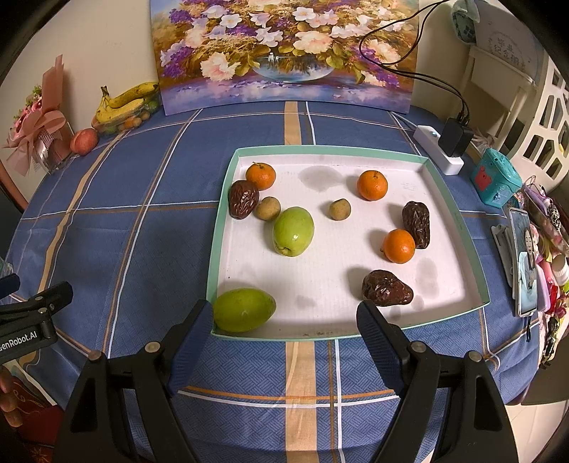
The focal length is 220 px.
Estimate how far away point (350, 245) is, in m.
0.223
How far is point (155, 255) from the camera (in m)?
0.222
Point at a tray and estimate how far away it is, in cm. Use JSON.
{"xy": [458, 221], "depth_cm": 21.3}
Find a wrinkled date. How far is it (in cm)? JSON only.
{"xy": [386, 288], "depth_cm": 17.0}
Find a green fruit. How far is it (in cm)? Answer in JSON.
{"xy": [244, 310], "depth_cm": 16.2}
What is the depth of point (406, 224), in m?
0.218
